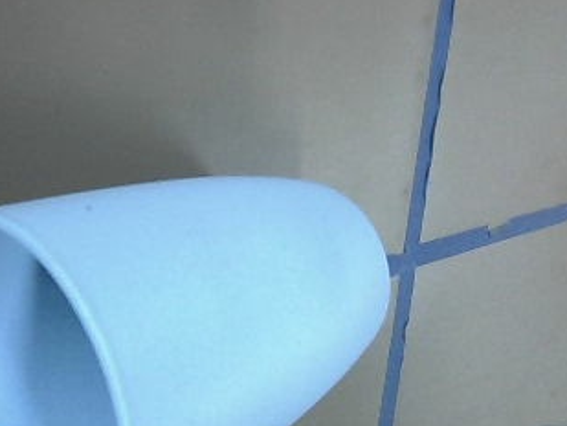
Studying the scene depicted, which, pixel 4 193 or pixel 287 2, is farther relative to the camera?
pixel 287 2

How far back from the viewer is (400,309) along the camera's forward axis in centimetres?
34.6

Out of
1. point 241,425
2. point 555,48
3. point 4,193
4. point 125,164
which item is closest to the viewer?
point 241,425

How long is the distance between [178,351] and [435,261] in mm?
207

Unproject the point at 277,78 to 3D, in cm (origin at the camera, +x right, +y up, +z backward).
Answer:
(-0.2, 4.1, -26.4)

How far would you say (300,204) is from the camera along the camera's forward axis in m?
0.22

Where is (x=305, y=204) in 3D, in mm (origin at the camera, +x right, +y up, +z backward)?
(6, 2, -222)

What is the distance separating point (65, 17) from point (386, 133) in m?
0.14

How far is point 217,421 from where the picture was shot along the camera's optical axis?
174 mm

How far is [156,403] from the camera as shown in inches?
6.26

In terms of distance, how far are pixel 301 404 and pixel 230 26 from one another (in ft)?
0.35

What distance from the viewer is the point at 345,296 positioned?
0.22 meters

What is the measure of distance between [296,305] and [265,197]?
0.100ft

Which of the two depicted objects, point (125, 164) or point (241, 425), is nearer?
point (241, 425)

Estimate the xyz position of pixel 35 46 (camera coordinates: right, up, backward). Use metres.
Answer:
(-0.060, 0.040, -0.204)

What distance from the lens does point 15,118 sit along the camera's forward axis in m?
0.20

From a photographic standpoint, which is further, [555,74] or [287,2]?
[555,74]

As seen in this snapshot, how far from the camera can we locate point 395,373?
35.8 cm

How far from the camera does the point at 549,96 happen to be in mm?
384

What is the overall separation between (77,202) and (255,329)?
0.05 m

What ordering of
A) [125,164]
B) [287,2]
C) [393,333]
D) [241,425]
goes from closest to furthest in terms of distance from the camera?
1. [241,425]
2. [125,164]
3. [287,2]
4. [393,333]

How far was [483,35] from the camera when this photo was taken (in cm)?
33.6

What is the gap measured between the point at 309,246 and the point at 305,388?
34 millimetres
